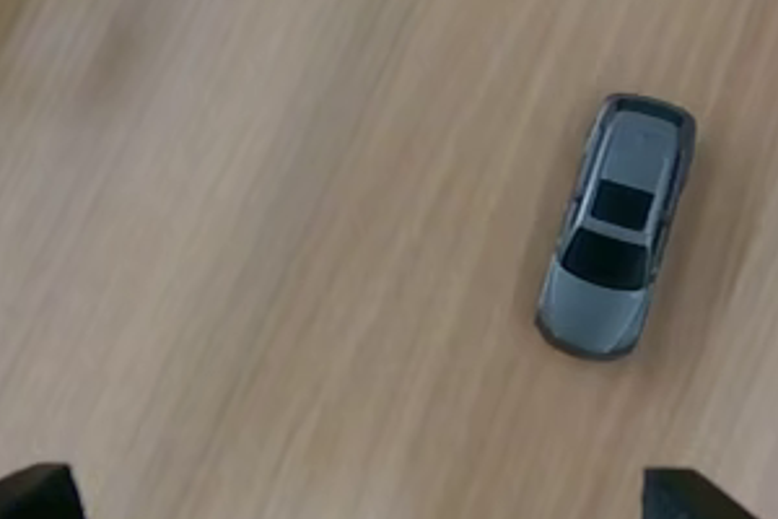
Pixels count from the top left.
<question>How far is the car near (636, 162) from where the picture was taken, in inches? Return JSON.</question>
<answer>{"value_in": 9.7}</answer>
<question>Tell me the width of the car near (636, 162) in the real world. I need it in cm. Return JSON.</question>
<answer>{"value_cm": 2.5}</answer>
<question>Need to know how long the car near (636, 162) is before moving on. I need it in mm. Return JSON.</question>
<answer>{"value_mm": 67}</answer>
